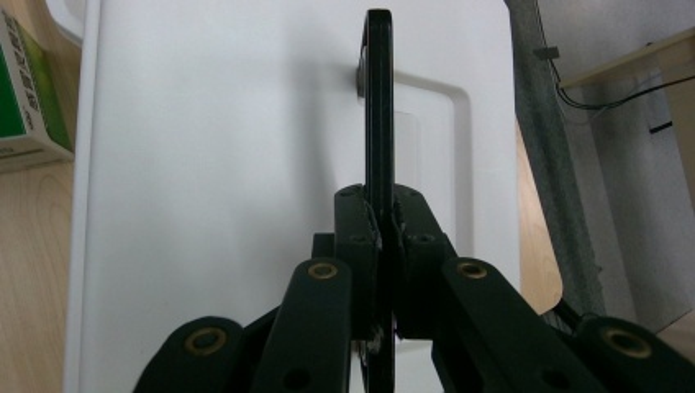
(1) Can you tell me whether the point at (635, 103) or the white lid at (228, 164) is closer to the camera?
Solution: the white lid at (228, 164)
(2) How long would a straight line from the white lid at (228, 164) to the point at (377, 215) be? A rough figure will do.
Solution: 9 cm
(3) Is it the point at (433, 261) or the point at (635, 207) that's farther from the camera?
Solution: the point at (635, 207)
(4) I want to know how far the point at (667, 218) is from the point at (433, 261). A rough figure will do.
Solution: 216 cm
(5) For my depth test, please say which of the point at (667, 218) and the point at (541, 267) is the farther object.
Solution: the point at (667, 218)
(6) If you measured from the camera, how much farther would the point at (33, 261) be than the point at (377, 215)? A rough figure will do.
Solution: 15 cm
